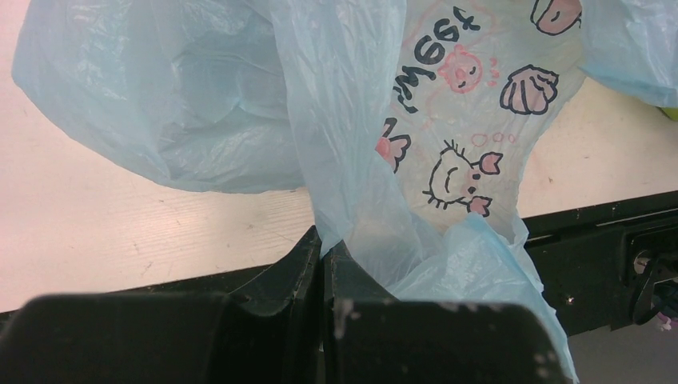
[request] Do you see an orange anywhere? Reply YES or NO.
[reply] NO
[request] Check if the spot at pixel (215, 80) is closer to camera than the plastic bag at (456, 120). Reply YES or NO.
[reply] YES
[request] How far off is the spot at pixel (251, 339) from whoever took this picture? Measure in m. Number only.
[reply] 0.045
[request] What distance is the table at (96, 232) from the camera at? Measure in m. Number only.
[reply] 0.270
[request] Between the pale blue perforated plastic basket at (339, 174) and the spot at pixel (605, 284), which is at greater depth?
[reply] can't see any pale blue perforated plastic basket
